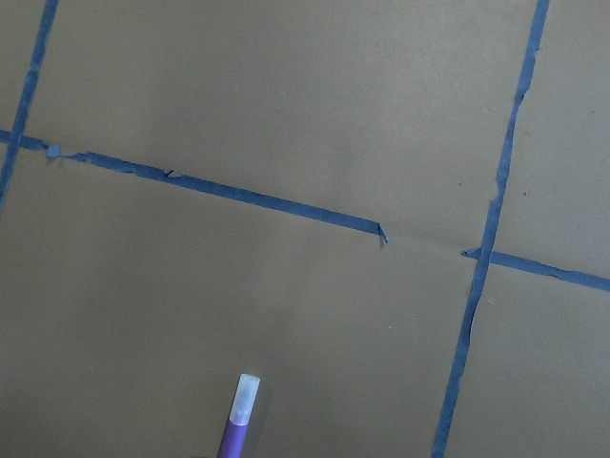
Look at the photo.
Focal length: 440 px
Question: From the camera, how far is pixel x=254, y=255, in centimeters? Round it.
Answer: 36 cm.

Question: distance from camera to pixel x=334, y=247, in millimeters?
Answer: 362 mm.

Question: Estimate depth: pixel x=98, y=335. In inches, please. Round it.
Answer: 14 in.

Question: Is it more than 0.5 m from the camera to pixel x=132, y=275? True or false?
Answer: False.

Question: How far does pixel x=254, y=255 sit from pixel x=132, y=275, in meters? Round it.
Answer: 0.10 m.

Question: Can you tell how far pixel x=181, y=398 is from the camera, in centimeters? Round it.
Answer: 35 cm.

